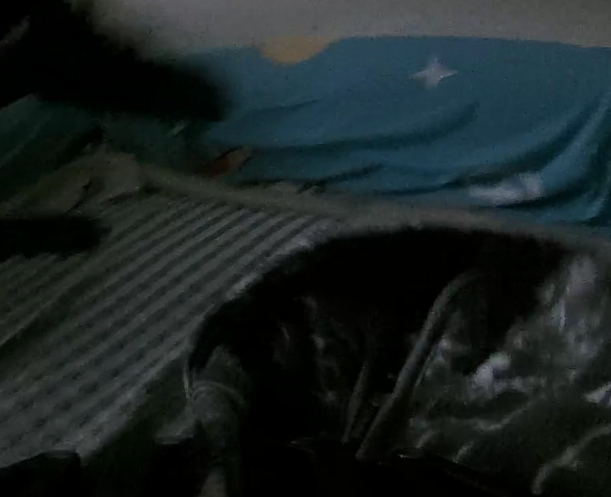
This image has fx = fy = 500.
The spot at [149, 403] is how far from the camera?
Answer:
Roughly 29.1 cm.
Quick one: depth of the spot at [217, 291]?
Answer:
Roughly 41.1 cm.
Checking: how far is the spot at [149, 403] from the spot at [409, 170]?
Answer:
Roughly 33.2 cm.
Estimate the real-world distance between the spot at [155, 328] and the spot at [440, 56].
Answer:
Roughly 36.9 cm.
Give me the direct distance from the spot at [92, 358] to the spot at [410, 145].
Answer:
Roughly 35.1 cm.
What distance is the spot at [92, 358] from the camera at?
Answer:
Roughly 34.5 cm.
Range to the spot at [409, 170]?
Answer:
Roughly 49.1 cm.
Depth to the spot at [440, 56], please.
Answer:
Roughly 46.5 cm.
